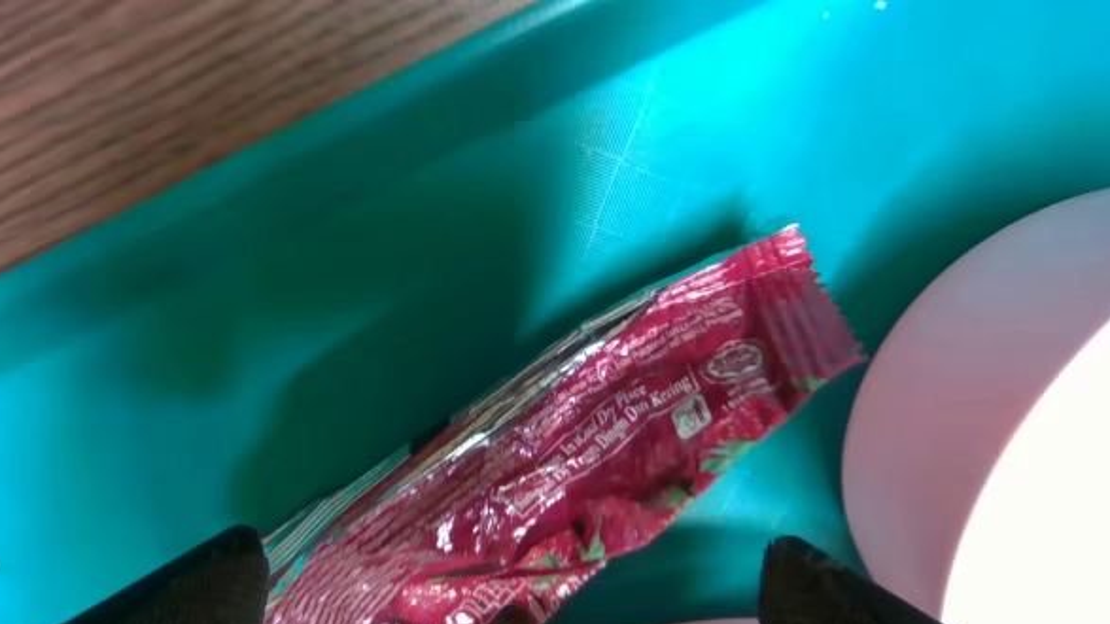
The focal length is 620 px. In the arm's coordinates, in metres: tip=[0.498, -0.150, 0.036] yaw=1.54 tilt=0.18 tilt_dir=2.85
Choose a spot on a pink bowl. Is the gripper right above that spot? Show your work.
Pink bowl: at (969, 435)
Spot straight below the gripper: (506, 500)
Offset right in the image ~ 0.065 m
Offset up in the image ~ 0.023 m
Image right, in the arm's axes = (cos(yaw), sin(yaw)) = (cos(1.54), sin(1.54)) = (0.031, 1.000)
Image up, in the arm's axes = (-sin(yaw), cos(yaw)) = (-1.000, 0.031)
Move = offset right * image right + offset up * image up = 0.065 * (0.031, 1.000) + 0.023 * (-1.000, 0.031) = (-0.021, 0.066) m
Target = tip + move = (0.498, -0.150) + (-0.021, 0.066) = (0.477, -0.084) m
Length of the move = sqrt((-0.021)**2 + 0.066**2) = 0.069 m
Lined up (within 0.02 m)? 0.069 >= 0.02, so no
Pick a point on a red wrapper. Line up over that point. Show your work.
Red wrapper: at (570, 471)
Spot straight below the gripper: (506, 500)
Offset right in the image ~ 0.012 m
Offset up in the image ~ 0.005 m
Image right, in the arm's axes = (cos(yaw), sin(yaw)) = (cos(1.54), sin(1.54)) = (0.031, 1.000)
Image up, in the arm's axes = (-sin(yaw), cos(yaw)) = (-1.000, 0.031)
Move = offset right * image right + offset up * image up = 0.012 * (0.031, 1.000) + 0.005 * (-1.000, 0.031) = (-0.005, 0.012) m
Target = tip + move = (0.498, -0.150) + (-0.005, 0.012) = (0.493, -0.138) m
Length of the move = sqrt((-0.005)**2 + 0.012**2) = 0.013 m
Lined up to begin with (within 0.02 m)? 0.013 < 0.02, so yes
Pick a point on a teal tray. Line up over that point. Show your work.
Teal tray: at (288, 284)
Spot straight below the gripper: (506, 500)
Offset right in the image ~ -0.041 m
Offset up in the image ~ 0.037 m
Image right, in the arm's axes = (cos(yaw), sin(yaw)) = (cos(1.54), sin(1.54)) = (0.031, 1.000)
Image up, in the arm's axes = (-sin(yaw), cos(yaw)) = (-1.000, 0.031)
Move = offset right * image right + offset up * image up = -0.041 * (0.031, 1.000) + 0.037 * (-1.000, 0.031) = (-0.038, -0.040) m
Target = tip + move = (0.498, -0.150) + (-0.038, -0.040) = (0.460, -0.190) m
Length of the move = sqrt((-0.038)**2 + (-0.040)**2) = 0.055 m
Lined up to begin with (within 0.02 m)? 0.055 >= 0.02, so no
